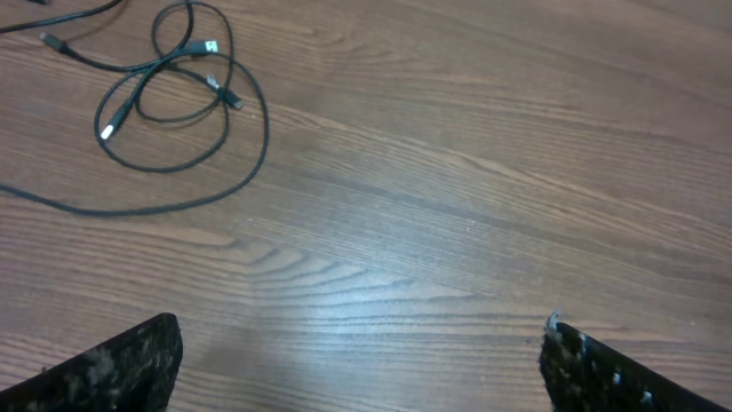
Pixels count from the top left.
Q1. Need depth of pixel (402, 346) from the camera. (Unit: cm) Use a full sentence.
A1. Pixel (402, 346) sits 36.3 centimeters from the camera.

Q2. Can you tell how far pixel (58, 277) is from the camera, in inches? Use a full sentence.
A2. In camera coordinates, pixel (58, 277) has a depth of 12.8 inches.

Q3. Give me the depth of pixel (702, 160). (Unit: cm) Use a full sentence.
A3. In camera coordinates, pixel (702, 160) has a depth of 52.1 centimeters.

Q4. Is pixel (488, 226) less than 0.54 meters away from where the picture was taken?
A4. yep

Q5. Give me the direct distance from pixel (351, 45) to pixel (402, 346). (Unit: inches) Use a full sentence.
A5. Pixel (351, 45) and pixel (402, 346) sit about 14.3 inches from each other.

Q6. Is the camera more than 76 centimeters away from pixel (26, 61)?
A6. nope

